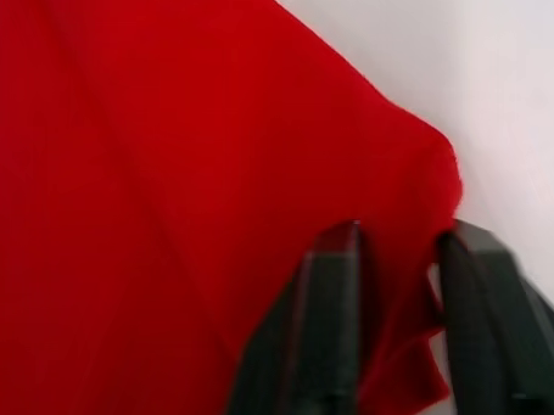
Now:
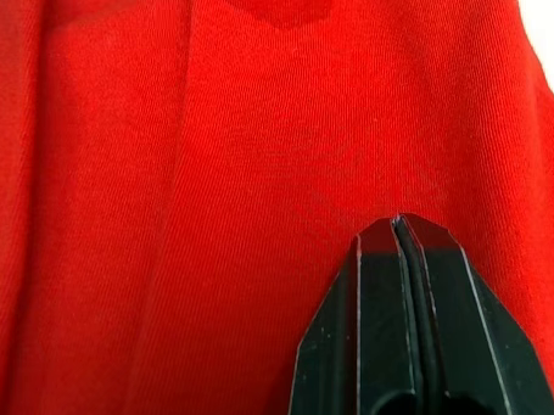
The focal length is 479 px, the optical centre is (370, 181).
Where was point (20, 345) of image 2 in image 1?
out of view
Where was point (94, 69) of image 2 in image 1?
out of view
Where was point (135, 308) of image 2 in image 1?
out of view
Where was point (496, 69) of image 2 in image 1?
[155, 10]
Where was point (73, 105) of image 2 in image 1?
out of view
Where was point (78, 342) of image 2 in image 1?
out of view
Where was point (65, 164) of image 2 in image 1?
out of view
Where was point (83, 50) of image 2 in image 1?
out of view
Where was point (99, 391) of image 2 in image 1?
out of view
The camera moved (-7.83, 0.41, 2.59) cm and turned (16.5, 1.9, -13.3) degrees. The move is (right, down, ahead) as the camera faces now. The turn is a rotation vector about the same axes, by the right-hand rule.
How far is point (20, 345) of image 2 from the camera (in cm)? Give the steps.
Match in image 1: out of view, so can't triangulate
Depth ≈ 8.1 cm
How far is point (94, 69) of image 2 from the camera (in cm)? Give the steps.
Match in image 1: out of view, so can't triangulate
Depth ≈ 10.7 cm
